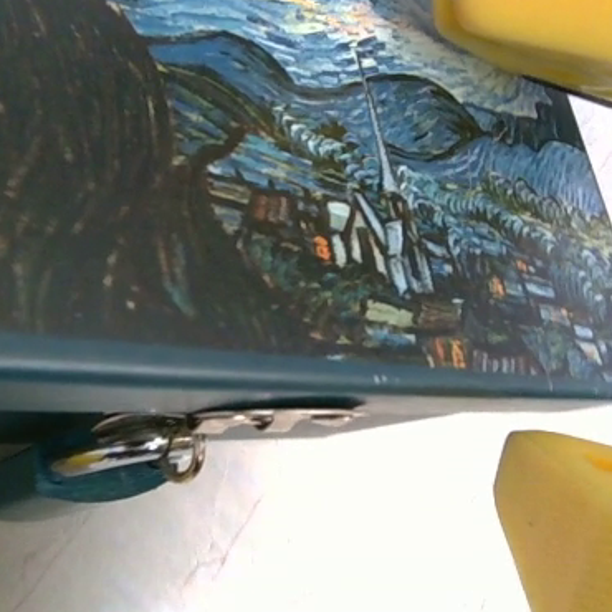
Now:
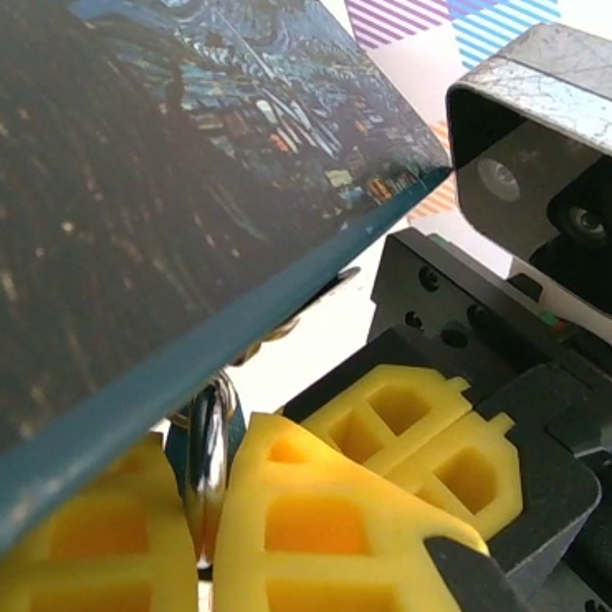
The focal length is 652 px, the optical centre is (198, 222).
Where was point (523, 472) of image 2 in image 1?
out of view
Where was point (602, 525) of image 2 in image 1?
out of view
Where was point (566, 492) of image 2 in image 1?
out of view
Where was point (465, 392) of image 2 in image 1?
out of view
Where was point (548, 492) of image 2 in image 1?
out of view
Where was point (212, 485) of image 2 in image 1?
moved
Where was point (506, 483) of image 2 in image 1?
out of view
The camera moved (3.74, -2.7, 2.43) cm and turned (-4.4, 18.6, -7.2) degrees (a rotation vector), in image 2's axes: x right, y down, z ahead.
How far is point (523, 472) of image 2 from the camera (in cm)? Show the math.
In image 1: out of view, so can't triangulate
Depth ~ 12.2 cm
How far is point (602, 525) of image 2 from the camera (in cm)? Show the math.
In image 1: out of view, so can't triangulate
Depth ~ 14.0 cm
